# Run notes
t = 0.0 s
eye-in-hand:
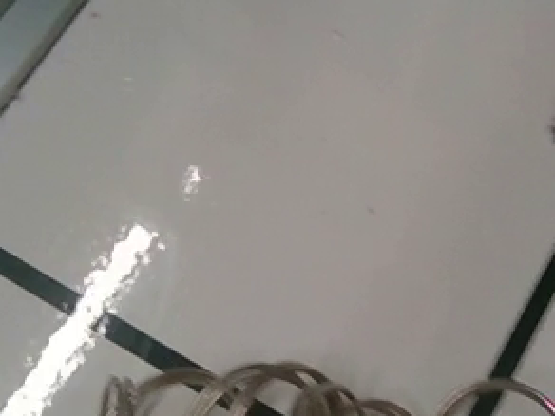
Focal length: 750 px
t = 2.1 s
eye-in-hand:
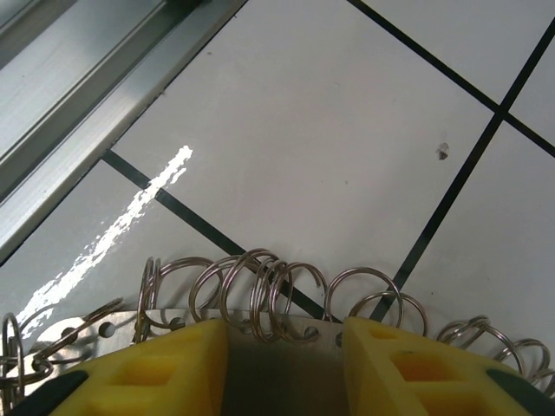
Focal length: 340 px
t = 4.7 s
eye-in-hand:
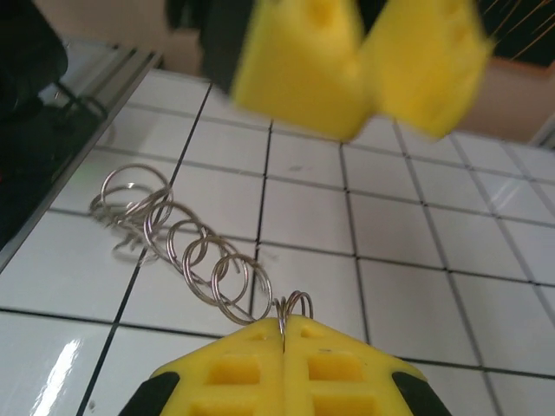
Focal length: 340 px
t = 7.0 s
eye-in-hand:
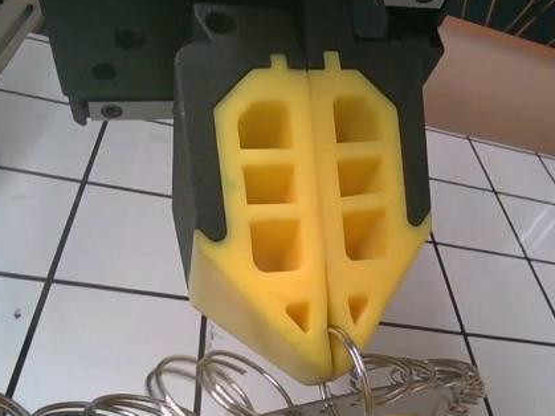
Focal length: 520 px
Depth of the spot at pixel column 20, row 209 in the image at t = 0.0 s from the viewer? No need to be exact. It's about 0.13 meters away.
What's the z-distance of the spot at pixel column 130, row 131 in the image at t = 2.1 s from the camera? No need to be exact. Close to 0.11 meters.
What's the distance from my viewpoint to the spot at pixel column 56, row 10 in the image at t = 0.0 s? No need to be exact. Its depth is about 0.15 meters.
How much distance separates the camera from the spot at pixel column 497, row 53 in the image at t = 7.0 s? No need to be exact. Approximately 0.63 meters.
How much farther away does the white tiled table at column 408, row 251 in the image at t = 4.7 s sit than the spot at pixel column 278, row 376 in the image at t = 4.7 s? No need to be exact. Roughly 0.30 meters.
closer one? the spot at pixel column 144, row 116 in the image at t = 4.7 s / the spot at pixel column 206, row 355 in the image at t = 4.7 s The spot at pixel column 206, row 355 in the image at t = 4.7 s is closer to the camera.
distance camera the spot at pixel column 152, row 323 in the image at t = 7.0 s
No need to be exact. Roughly 0.33 meters.
